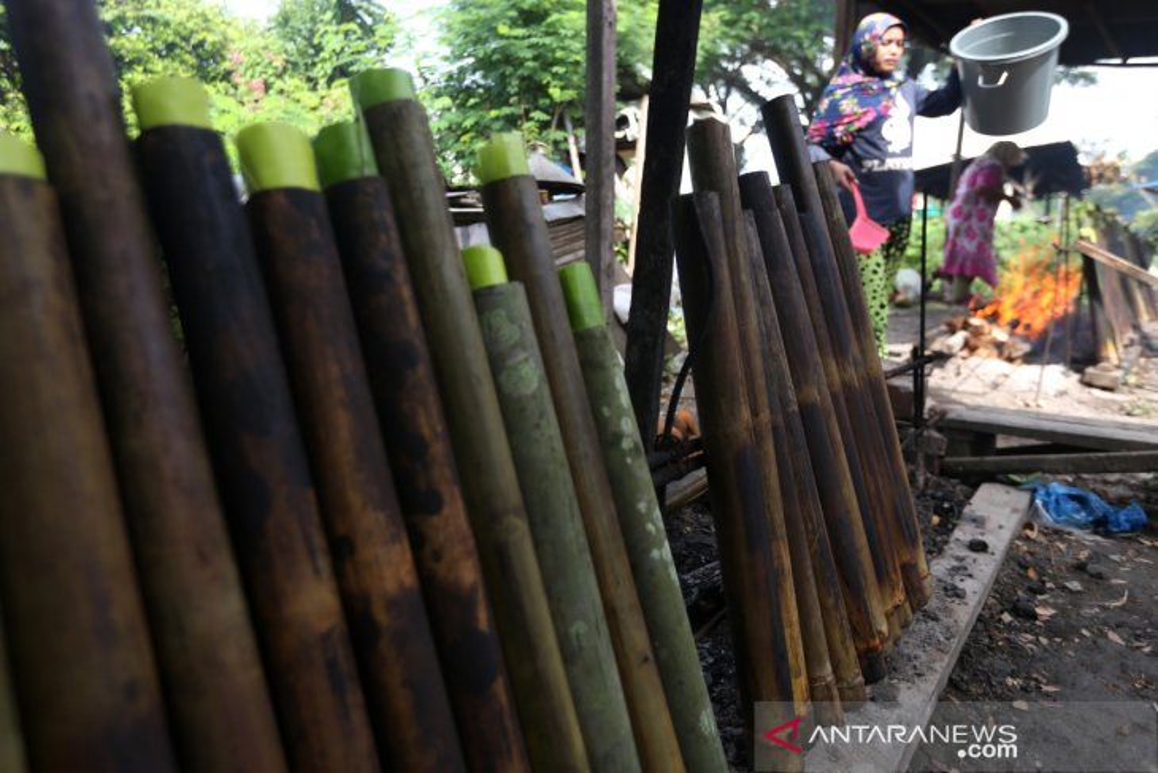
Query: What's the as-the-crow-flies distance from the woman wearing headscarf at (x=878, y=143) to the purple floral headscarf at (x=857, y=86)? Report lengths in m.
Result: 0.24 m
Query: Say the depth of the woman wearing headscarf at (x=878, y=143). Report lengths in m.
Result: 3.64 m
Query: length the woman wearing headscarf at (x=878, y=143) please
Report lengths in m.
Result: 1.35 m
